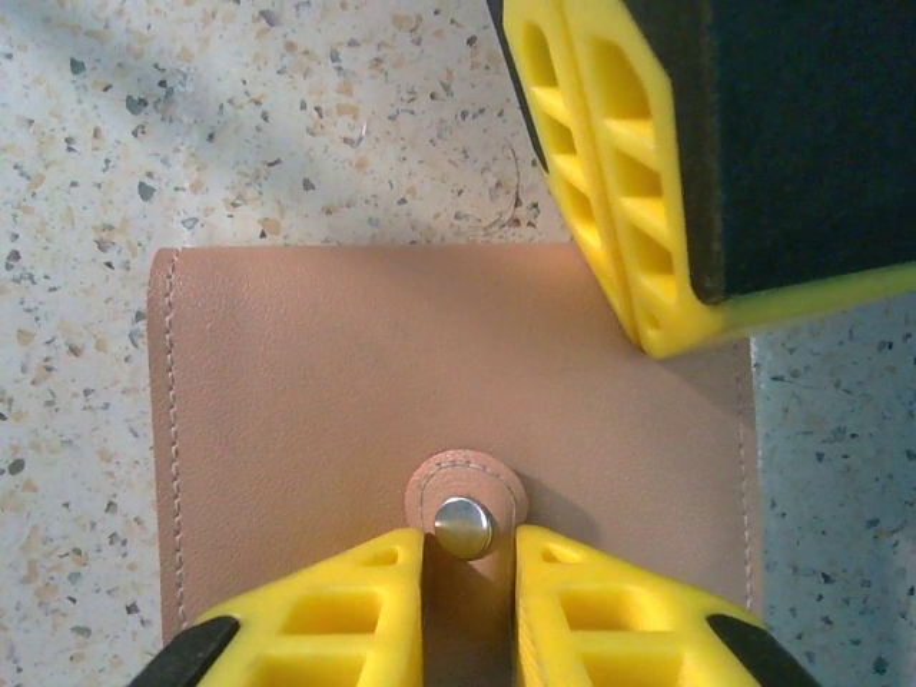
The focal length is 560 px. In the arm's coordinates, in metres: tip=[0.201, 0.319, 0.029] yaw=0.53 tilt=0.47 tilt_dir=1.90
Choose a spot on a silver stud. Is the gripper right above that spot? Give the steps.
Silver stud: at (463, 525)
Spot straight below the gripper: (468, 557)
Offset right in the picture ≈ -0.002 m
Offset up in the picture ≈ 0.007 m
Picture right, in the arm's axes = (cos(yaw), sin(yaw)) = (cos(0.53), sin(0.53)) = (0.863, 0.506)
Picture up, in the arm's axes = (-sin(yaw), cos(yaw)) = (-0.506, 0.863)
Move = offset right * picture right + offset up * picture up = -0.002 * (0.863, 0.506) + 0.007 * (-0.506, 0.863) = (-0.005, 0.005) m
Goal = tip + move = (0.201, 0.319) + (-0.005, 0.005) = (0.196, 0.324) m
Length of the move = sqrt((-0.005)^2 + 0.005^2) = 0.007 m
Lined up (within 0.02 m)? 0.007 < 0.02, so yes
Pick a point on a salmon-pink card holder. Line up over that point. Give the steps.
Salmon-pink card holder: at (344, 372)
Spot straight below the gripper: (468, 557)
Offset right in the picture ≈ -0.021 m
Offset up in the picture ≈ 0.031 m
Picture right, in the arm's axes = (cos(yaw), sin(yaw)) = (cos(0.53), sin(0.53)) = (0.863, 0.506)
Picture up, in the arm's axes = (-sin(yaw), cos(yaw)) = (-0.506, 0.863)
Move = offset right * picture right + offset up * picture up = -0.021 * (0.863, 0.506) + 0.031 * (-0.506, 0.863) = (-0.034, 0.016) m
Goal = tip + move = (0.201, 0.319) + (-0.034, 0.016) = (0.167, 0.335) m
Length of the move = sqrt((-0.034)^2 + 0.016^2) = 0.038 m
Lined up before moving (within 0.02 m)? 0.038 >= 0.02, so no
